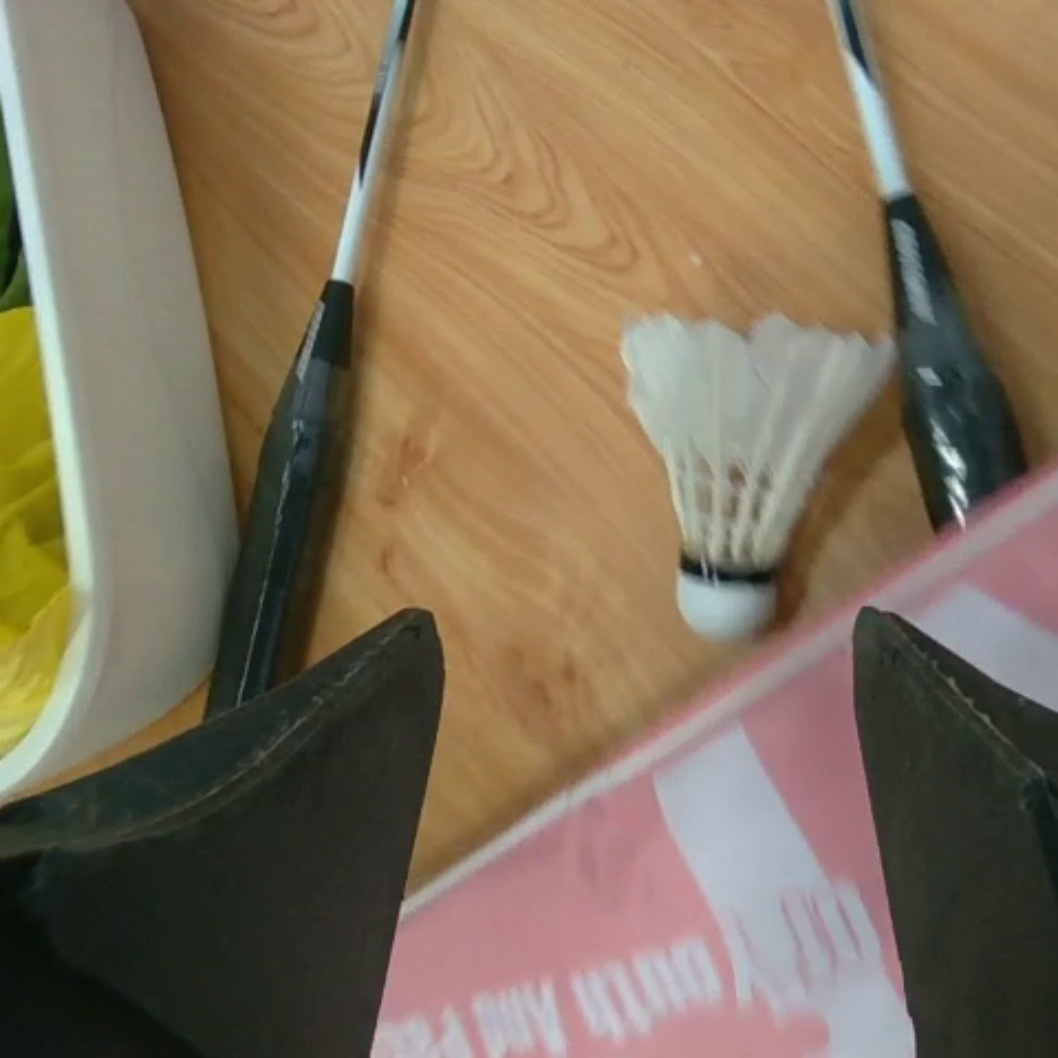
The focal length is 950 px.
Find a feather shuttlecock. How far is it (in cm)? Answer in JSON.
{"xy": [750, 402], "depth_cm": 21.5}
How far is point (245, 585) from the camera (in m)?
0.313
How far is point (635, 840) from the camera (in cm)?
22.6
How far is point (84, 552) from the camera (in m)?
0.257
